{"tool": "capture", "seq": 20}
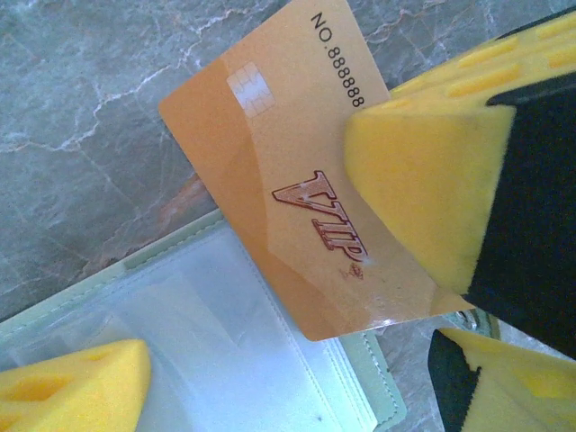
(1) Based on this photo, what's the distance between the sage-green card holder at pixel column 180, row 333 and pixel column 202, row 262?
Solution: 2.2 cm
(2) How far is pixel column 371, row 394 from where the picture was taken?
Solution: 13.6 cm
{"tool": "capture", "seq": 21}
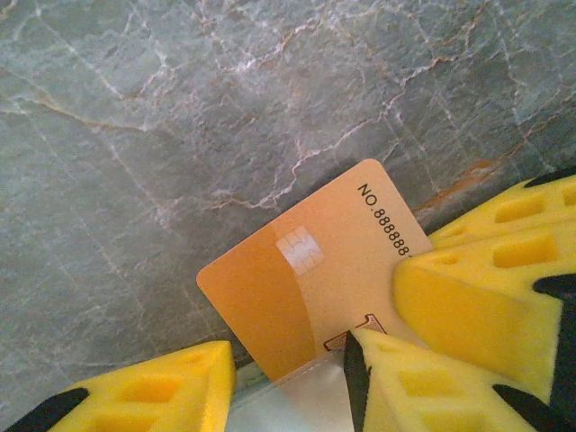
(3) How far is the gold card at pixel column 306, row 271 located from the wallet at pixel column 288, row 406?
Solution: 3.9 cm
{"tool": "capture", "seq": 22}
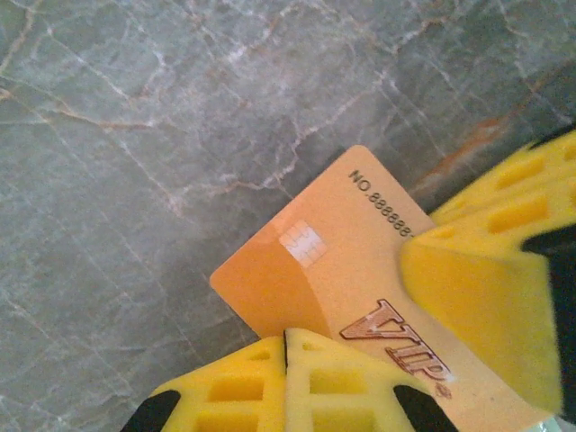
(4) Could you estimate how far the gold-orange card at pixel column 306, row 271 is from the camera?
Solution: 9.3 cm
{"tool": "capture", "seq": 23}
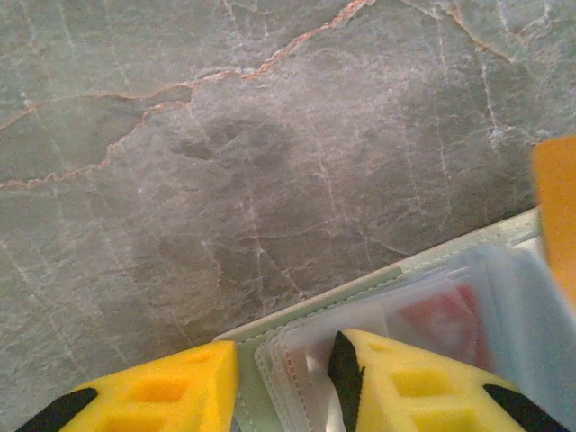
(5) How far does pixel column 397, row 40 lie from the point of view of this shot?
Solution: 9.2 cm
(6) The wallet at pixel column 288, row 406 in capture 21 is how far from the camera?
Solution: 9.6 cm
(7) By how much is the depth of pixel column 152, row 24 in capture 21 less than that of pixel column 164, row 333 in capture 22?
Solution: 2.0 cm
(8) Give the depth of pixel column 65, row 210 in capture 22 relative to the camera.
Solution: 9.0 cm
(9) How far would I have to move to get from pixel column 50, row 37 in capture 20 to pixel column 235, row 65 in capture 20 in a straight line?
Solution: 4.6 cm
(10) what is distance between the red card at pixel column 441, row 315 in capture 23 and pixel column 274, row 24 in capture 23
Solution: 9.2 cm
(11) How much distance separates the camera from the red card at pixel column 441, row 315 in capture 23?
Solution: 10.2 cm
